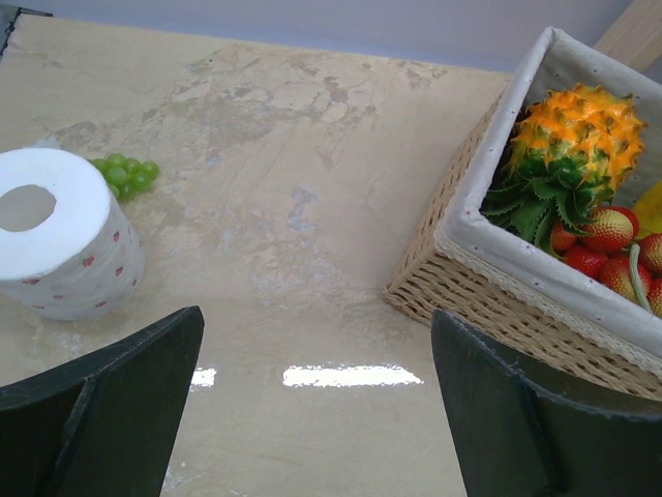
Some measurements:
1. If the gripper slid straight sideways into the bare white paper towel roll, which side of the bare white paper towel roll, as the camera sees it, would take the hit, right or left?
Right
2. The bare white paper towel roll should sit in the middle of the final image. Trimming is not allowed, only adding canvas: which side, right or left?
Left
